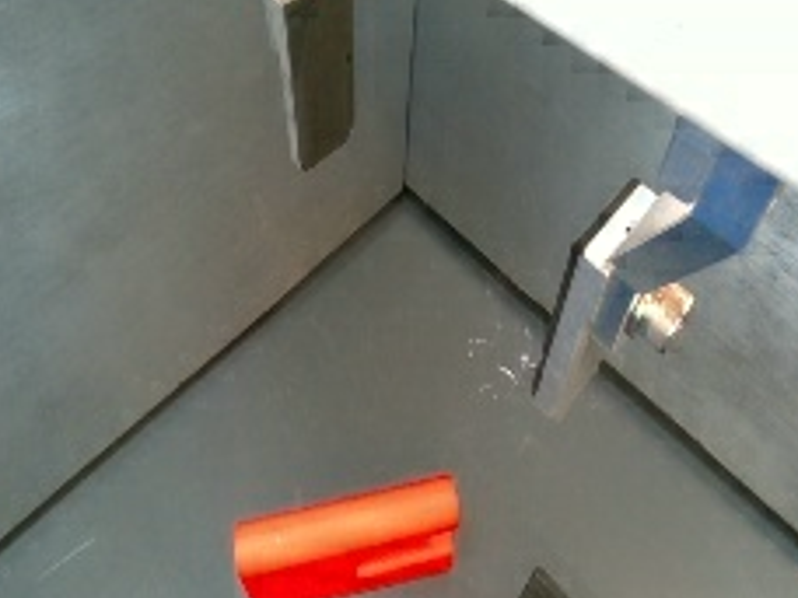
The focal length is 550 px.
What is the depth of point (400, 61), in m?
0.398
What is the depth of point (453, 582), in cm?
28.4
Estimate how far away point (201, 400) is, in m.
0.335
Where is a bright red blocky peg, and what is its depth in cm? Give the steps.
Pixel: (348, 543)
Edges: (235, 573), (457, 521)
Apparent size = √((457 - 235)² + (573 - 521)²) = 228 px
True size ≈ 9.9 cm
Distance from the camera = focal length · true size / apparent size = 550 · 9.9 / 228 = 23.9 cm
